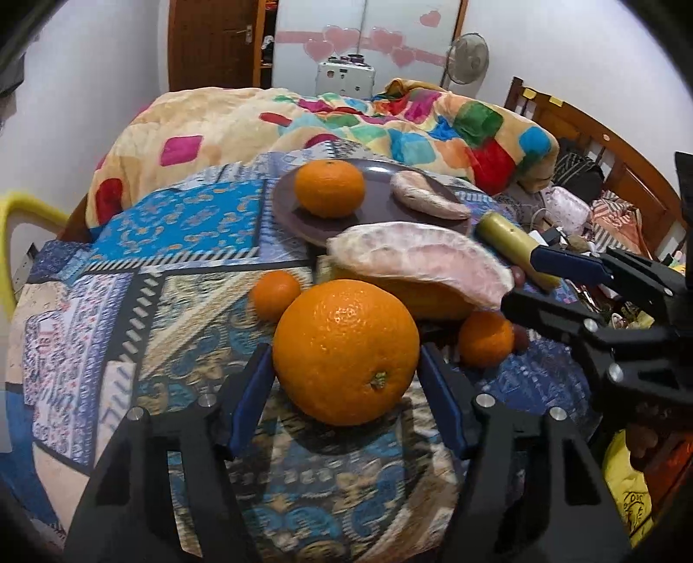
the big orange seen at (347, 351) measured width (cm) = 6
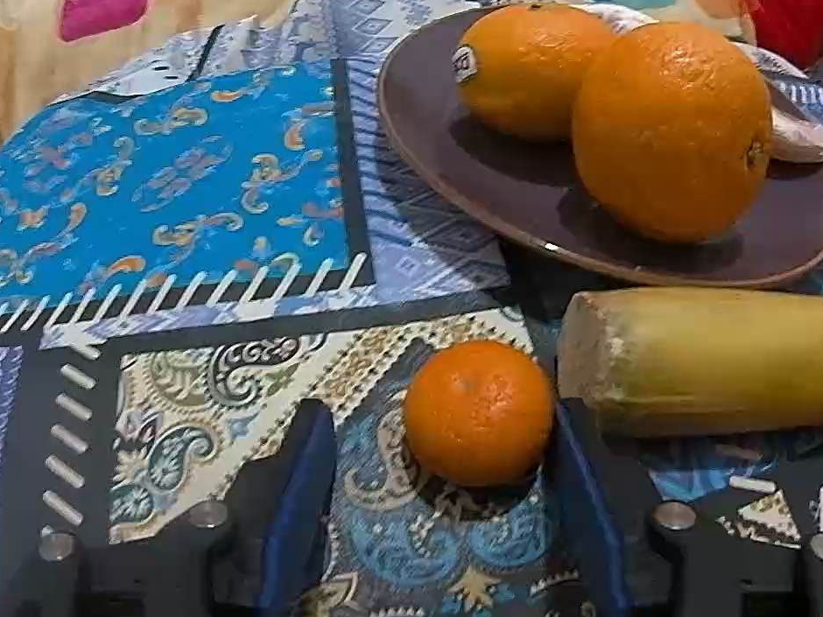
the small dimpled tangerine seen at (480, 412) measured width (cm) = 3
